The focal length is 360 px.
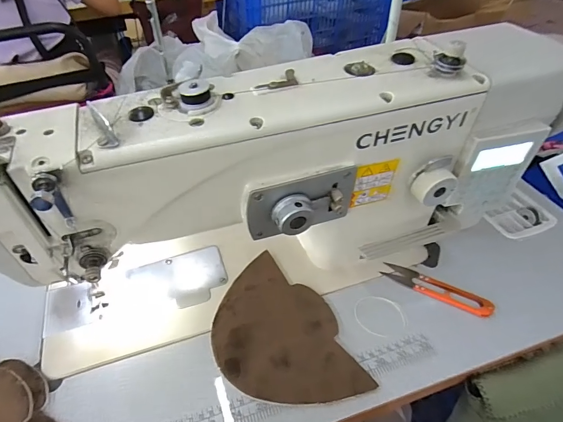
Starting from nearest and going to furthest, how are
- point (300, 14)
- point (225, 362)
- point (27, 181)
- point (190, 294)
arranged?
point (27, 181)
point (225, 362)
point (190, 294)
point (300, 14)

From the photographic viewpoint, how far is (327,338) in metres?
0.387

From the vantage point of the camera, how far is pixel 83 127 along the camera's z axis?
0.272 metres

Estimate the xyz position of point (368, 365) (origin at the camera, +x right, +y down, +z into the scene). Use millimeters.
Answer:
(87, 156, 375)

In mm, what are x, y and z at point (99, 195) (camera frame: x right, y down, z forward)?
(-145, -12, 273)

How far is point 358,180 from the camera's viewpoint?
356mm

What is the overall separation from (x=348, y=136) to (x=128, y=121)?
181 mm

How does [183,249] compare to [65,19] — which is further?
[65,19]

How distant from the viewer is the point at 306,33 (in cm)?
113.5

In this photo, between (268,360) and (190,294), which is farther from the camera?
(190,294)

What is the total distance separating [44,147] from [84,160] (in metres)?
0.036

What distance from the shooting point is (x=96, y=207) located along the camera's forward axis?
0.280 m

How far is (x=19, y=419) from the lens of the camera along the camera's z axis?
12.49 inches

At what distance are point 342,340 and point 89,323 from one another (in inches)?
11.32

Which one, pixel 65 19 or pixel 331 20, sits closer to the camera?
pixel 65 19

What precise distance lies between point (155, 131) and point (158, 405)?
26.3cm

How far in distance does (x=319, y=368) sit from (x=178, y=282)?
0.195 meters

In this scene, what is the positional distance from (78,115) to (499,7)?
232.2cm

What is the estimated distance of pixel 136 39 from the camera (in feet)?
4.350

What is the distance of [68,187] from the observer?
255 mm

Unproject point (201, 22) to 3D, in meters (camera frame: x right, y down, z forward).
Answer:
(-0.242, -0.567, 1.065)

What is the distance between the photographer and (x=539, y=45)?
37.1 cm

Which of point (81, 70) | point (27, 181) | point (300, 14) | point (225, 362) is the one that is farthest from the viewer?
point (300, 14)
